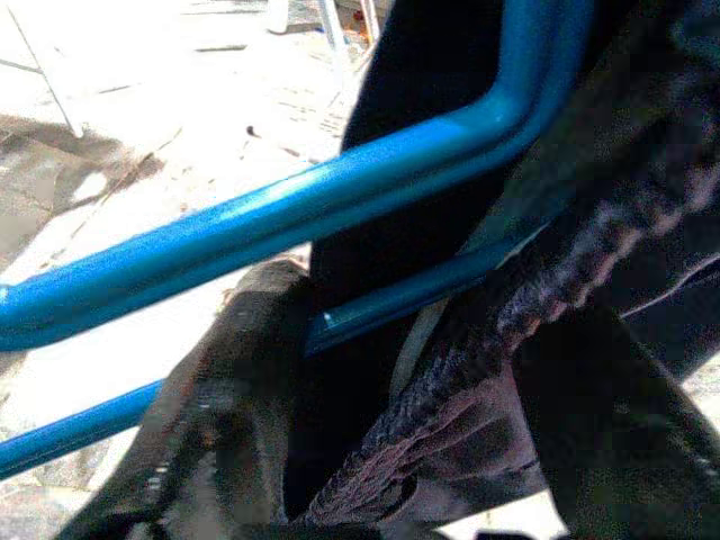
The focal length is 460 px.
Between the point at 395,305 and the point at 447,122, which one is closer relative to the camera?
the point at 447,122

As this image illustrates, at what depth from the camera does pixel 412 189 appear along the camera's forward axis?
0.203ft

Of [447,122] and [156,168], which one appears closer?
[447,122]

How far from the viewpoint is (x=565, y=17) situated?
60 mm

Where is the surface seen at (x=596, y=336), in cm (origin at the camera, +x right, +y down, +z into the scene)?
(3.5, 1.1, 6.8)

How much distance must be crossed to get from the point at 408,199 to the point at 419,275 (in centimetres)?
2.6

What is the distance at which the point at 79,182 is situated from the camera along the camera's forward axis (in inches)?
38.02

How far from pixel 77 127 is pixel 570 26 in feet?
3.965

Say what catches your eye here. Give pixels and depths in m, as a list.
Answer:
- blue bars [282, 226]: 0.058 m

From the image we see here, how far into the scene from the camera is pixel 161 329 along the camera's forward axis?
0.853 metres

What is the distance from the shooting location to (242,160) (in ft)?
3.529

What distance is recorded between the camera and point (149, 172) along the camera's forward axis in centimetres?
100.5

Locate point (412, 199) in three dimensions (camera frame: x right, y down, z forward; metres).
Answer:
(0.007, -0.009, 0.063)

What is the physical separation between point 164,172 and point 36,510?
0.661 m

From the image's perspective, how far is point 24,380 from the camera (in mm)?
757

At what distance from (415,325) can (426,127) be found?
46 mm

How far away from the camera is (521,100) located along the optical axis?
6.5cm

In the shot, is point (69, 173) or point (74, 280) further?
point (69, 173)
